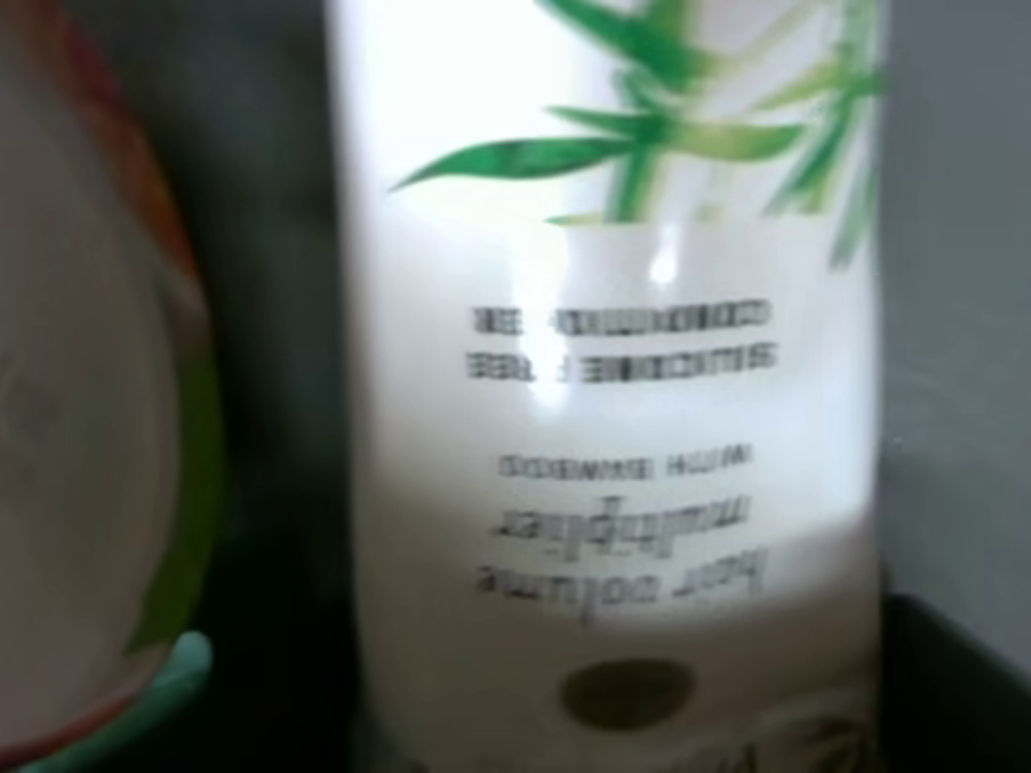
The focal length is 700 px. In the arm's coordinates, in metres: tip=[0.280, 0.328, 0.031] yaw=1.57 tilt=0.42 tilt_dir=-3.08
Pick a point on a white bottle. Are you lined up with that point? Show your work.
White bottle: pixel (613, 387)
Going straight down, the gripper lands at: (596, 635)
Error right in the image ~ 0.002 m
Error up in the image ~ 0.035 m
Image right, in the arm's axes = (cos(yaw), sin(yaw)) = (cos(1.57), sin(1.57)) = (0.001, 1.000)
Image up, in the arm's axes = (-sin(yaw), cos(yaw)) = (-1.000, 0.001)
Move = error right * image right + error up * image up = 0.002 * (0.001, 1.000) + 0.035 * (-1.000, 0.001) = (-0.035, 0.002) m
Target = tip + move = (0.280, 0.328) + (-0.035, 0.002) = (0.245, 0.330) m
Length of the move = sqrt((-0.035)**2 + 0.002**2) = 0.035 m
Lined up (within 0.02 m)? 0.035 >= 0.02, so no
